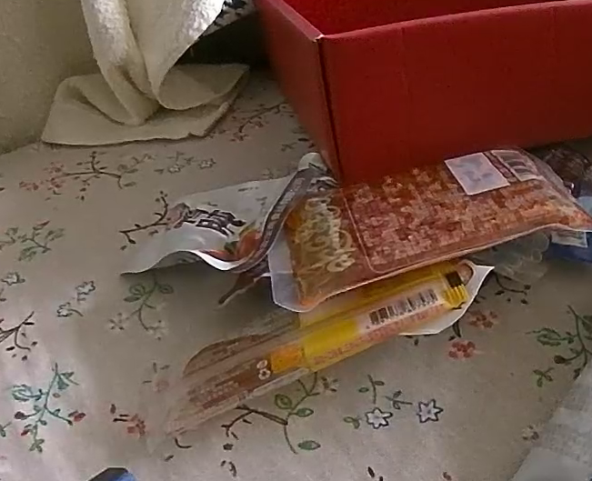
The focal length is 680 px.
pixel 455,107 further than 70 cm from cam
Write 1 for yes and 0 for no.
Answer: 0
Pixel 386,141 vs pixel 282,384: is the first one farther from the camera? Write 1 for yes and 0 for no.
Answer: 1
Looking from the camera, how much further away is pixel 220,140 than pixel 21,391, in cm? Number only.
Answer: 12.5
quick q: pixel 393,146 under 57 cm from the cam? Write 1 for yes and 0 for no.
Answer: 1
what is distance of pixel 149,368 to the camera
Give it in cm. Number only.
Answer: 26.1
